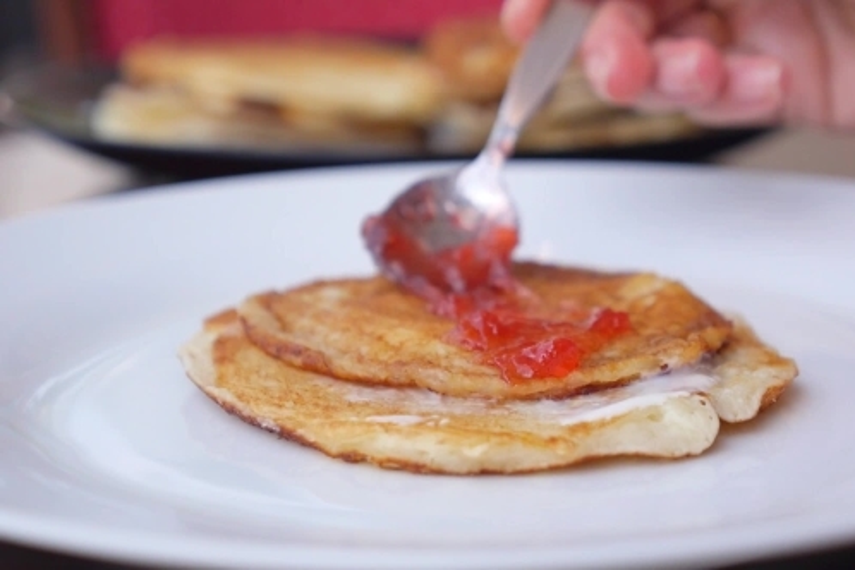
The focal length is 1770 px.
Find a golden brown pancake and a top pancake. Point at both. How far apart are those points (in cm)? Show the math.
Golden brown pancake: pixel (479, 419), depth ≈ 35.1 cm
Top pancake: pixel (442, 366), depth ≈ 36.8 cm
Difference across the image ≈ 1.3 cm
Depth difference = 36.8 - 35.1 = 1.7 cm
Total distance = √(difference across the image² + depth difference²) = √(1.3² + 1.7²) = 2.1 cm
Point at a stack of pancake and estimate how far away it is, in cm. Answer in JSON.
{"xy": [459, 397], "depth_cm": 36.5}
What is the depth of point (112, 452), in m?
0.353
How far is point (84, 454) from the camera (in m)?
0.353
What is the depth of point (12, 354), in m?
0.403
